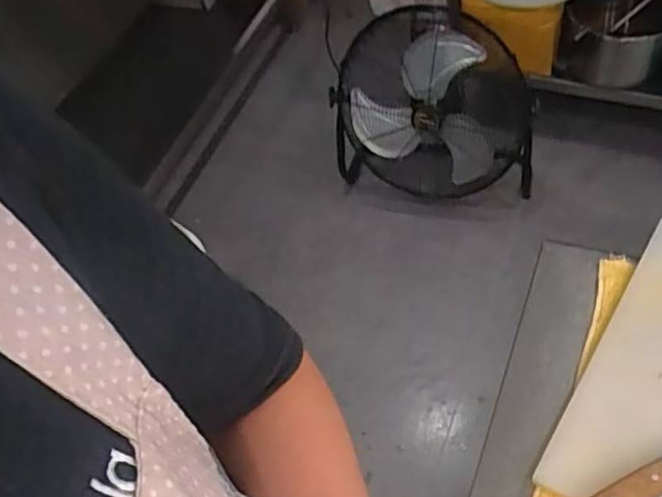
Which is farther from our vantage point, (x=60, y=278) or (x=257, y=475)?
(x=257, y=475)

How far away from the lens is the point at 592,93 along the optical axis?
1.811 m

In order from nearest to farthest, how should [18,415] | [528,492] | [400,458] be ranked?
[18,415], [528,492], [400,458]

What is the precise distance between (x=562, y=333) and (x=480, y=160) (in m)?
1.141

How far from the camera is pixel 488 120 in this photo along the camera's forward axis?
1821 millimetres

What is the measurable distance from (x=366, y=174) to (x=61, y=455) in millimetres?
1747

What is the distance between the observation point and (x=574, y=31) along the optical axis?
5.484ft

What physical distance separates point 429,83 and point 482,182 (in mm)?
315

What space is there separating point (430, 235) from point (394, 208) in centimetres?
13.2

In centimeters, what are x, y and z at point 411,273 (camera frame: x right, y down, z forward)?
(22.6, 6.7, 176.6)

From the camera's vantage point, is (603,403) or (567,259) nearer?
(603,403)

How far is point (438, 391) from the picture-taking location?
154.6 centimetres

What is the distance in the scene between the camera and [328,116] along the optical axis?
2.116 meters

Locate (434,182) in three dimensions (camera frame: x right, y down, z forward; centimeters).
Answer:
(30.3, -18.4, 186.0)

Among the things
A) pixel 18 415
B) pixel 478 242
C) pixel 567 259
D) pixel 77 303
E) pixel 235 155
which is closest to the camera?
pixel 18 415

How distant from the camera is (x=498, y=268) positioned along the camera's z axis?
164.9cm

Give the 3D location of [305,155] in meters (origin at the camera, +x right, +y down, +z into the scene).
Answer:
(-0.060, -0.280, 2.133)

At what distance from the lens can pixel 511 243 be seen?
1.859 m

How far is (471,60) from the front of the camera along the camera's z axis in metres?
1.626

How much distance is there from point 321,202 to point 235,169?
0.378 meters

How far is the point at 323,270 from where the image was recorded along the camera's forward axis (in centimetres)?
185.2

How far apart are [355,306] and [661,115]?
3.345 feet

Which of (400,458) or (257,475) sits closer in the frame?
(257,475)
